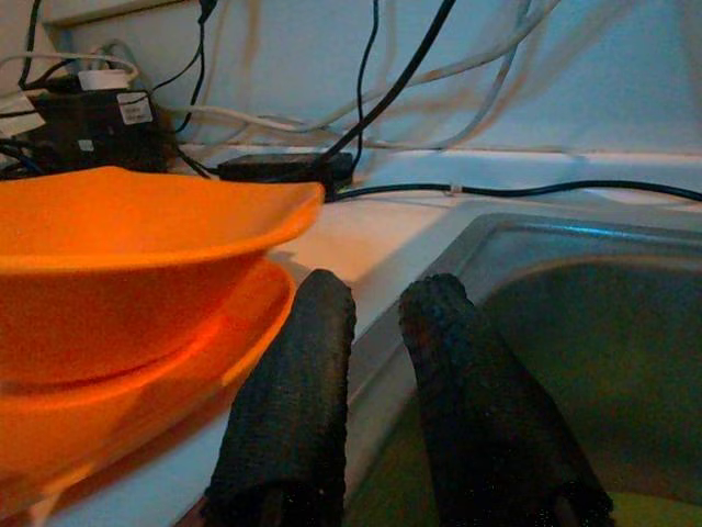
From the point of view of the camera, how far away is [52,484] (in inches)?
4.73

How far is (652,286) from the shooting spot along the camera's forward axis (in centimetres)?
25.7

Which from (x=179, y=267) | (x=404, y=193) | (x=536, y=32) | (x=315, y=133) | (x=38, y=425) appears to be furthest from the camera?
(x=315, y=133)

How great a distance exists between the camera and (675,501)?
28.3 centimetres

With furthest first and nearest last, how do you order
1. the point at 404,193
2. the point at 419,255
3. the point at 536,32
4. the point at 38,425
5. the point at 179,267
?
1. the point at 404,193
2. the point at 536,32
3. the point at 419,255
4. the point at 38,425
5. the point at 179,267

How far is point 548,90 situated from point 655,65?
69 mm

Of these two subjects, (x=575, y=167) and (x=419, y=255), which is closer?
(x=419, y=255)

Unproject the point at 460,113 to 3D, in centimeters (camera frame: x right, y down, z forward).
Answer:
(9.5, -12.2, 38.3)

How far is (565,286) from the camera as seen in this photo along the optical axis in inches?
10.28

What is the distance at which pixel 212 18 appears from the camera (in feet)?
1.55

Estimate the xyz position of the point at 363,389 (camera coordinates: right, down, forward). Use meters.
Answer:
(0.005, 0.052, 0.168)

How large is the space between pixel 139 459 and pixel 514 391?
13.0cm

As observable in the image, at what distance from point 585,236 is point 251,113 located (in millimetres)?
368

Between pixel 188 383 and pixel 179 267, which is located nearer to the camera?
pixel 179 267

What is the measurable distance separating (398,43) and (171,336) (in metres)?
0.32

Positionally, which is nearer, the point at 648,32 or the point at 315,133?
the point at 648,32

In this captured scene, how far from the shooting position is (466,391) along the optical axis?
6.6cm

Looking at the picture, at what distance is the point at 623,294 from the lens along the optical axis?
0.26 meters

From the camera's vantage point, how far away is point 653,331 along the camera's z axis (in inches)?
10.29

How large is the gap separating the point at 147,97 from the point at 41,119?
0.380ft

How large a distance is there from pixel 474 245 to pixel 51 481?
245mm

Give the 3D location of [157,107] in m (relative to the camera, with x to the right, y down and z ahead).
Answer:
(-0.249, -0.187, 0.560)

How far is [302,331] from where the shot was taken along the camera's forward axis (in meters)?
0.07
